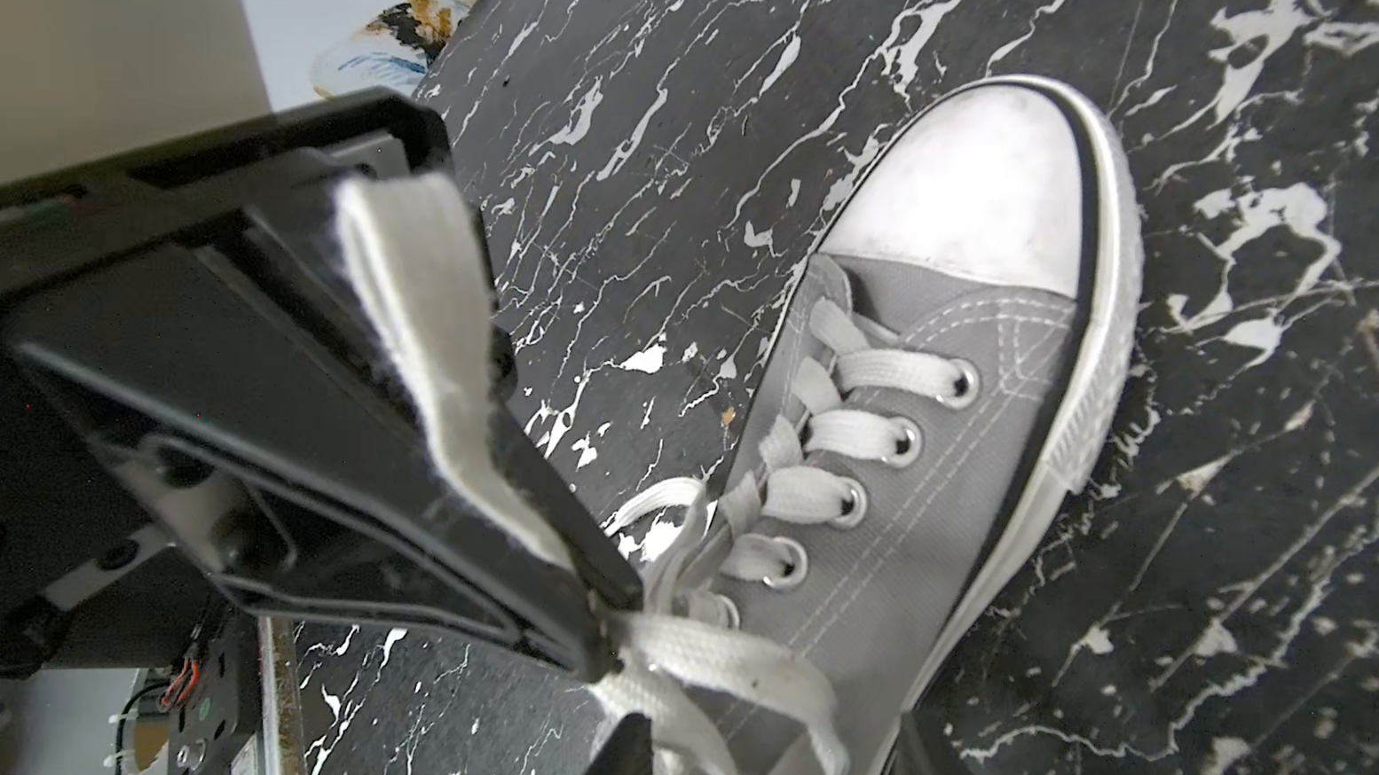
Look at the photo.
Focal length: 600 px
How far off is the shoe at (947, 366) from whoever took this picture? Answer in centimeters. About 12.2 cm.
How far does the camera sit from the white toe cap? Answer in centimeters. Roughly 13.5 cm from the viewpoint.
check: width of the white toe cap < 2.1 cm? No
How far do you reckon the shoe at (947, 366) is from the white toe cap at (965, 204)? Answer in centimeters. It's about 3.8 cm.
